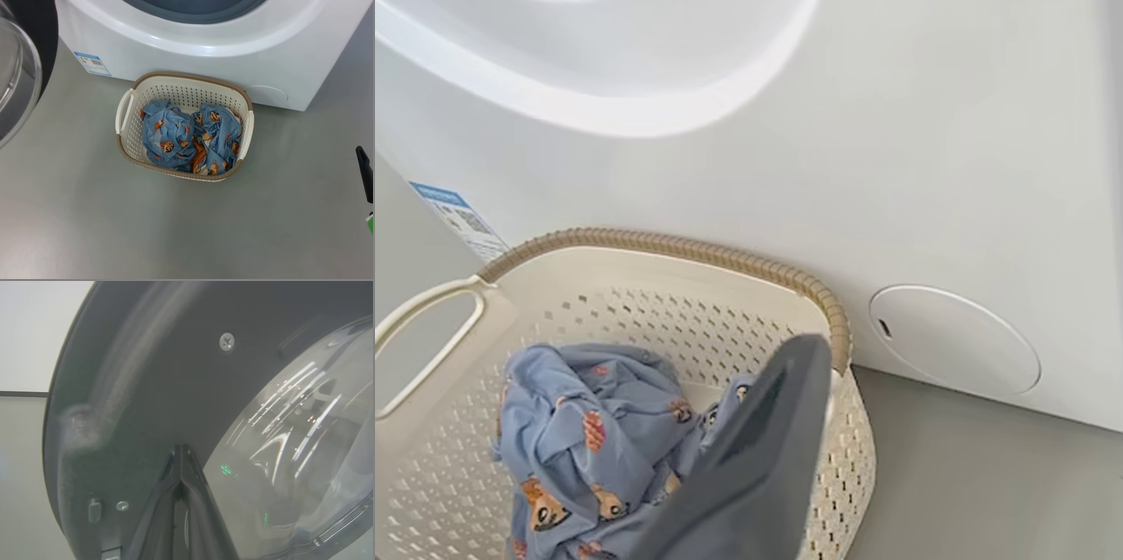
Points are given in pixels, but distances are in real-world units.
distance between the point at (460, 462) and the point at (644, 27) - 317mm
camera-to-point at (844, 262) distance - 441mm
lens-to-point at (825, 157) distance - 378mm
